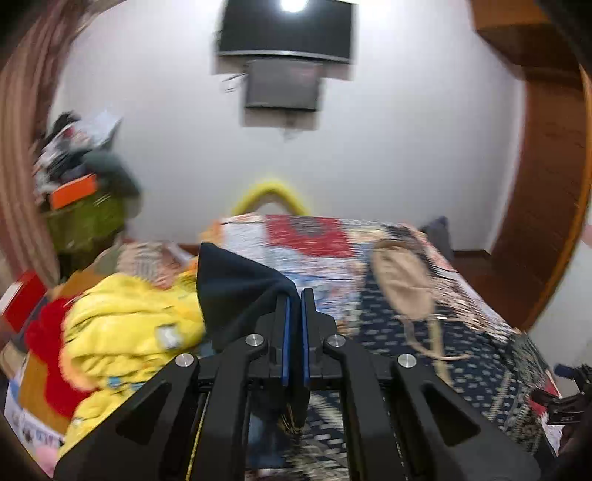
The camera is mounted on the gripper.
Question: How do the yellow fleece blanket located at (130, 326) and pixel (157, 185) compare, which is closer to the camera? Answer in a sentence.
Answer: The nearer one is the yellow fleece blanket located at (130, 326).

Question: Say how far pixel (188, 340) is from the yellow fleece blanket located at (130, 326). Roughly is fine. Tell me briefly.
Answer: About 10 cm, straight-line.

Question: Estimate the camera's range to pixel (391, 217). Roughly is fine. Tell me briefly.
Answer: Depth: 140 cm.

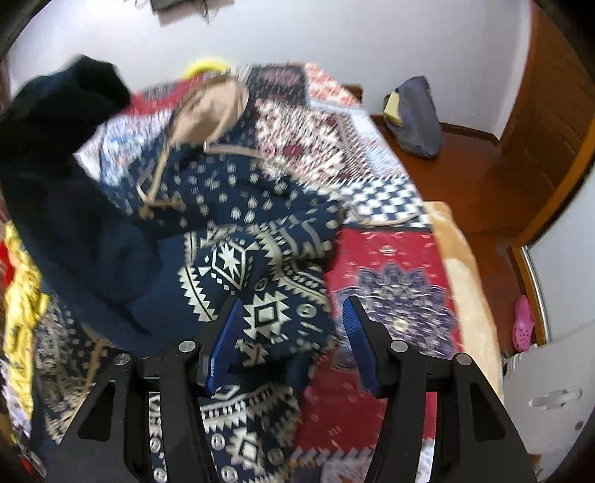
Question: How do pixel (229, 390) and pixel (237, 156) compare, which is closer to the camera? Answer in a sentence.
Answer: The nearer one is pixel (229, 390).

Question: Say how far pixel (435, 160) is from the bed located at (390, 260). Roughly is fine. Tell me briefly.
Answer: About 121 cm, straight-line.

Question: Estimate the camera's range to the bed located at (390, 260). Roughly is fine. Tell me briefly.
Answer: Depth: 19 cm.

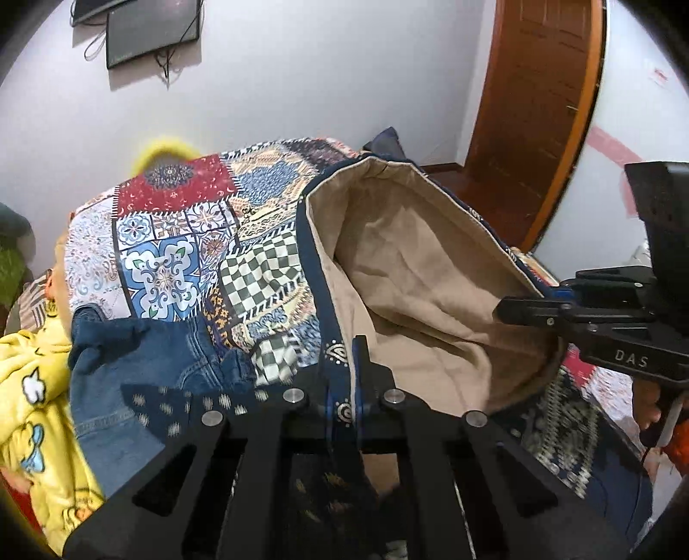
Question: How do the patchwork bedspread located at (181, 241) and the wooden door located at (538, 108) compare, which is closer to the camera? Answer in a sentence.
Answer: The nearer one is the patchwork bedspread.

Question: Say how far pixel (153, 104) is from the patchwork bedspread located at (181, 241). Roughly is fine. Tell me briefly.
Answer: About 89 cm, straight-line.

Question: Estimate the camera's range to pixel (487, 440). Roughly is fine. Tell me briefly.
Answer: Depth: 5 cm.

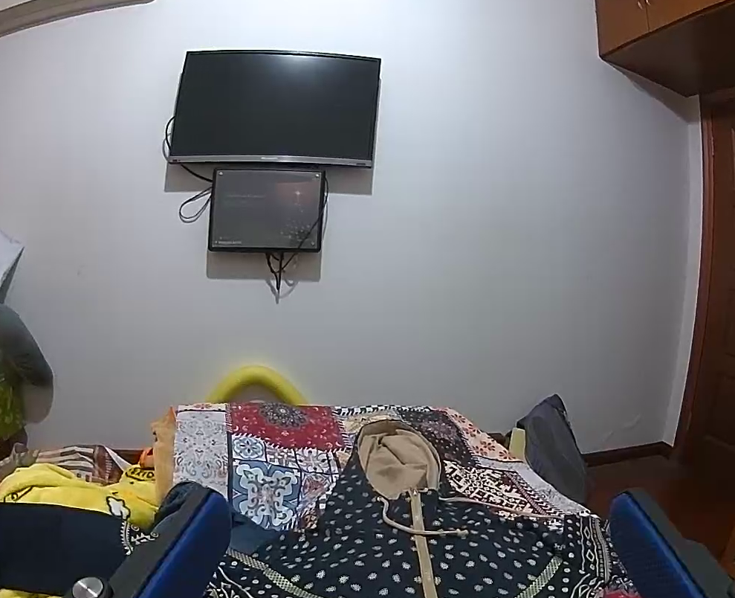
Question: How do pixel (375, 364) and the patchwork bedspread located at (271, 449) compare, which is closer to the camera? Answer in a sentence.
Answer: The nearer one is the patchwork bedspread located at (271, 449).

Question: Say how far the patchwork bedspread located at (271, 449) is from pixel (331, 27). Roughly is fine. Tell me briefly.
Answer: About 150 cm, straight-line.

Question: Estimate the camera's range to pixel (331, 27). Roughly is fine. Tell me briefly.
Answer: Depth: 152 cm.

